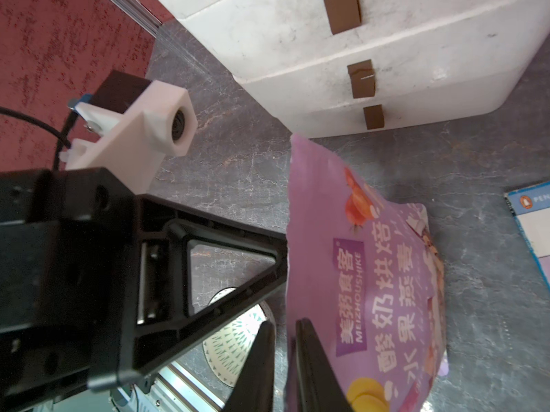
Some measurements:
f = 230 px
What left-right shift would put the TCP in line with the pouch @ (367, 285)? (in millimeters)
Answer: 45 millimeters right
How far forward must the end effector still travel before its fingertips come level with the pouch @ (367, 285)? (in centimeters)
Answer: 3.0 centimeters
